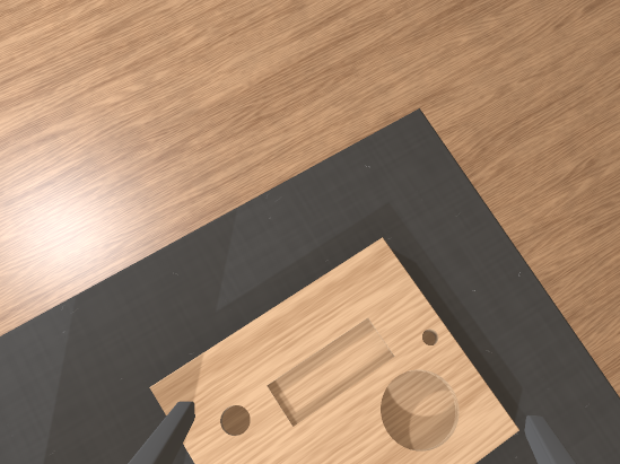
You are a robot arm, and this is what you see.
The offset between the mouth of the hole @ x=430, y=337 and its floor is 1 centimetre.
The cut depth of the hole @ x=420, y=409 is 1 centimetre.
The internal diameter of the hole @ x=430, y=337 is 1 centimetre.
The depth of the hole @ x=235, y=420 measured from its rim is 1 centimetre.
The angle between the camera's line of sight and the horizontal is 73 degrees.
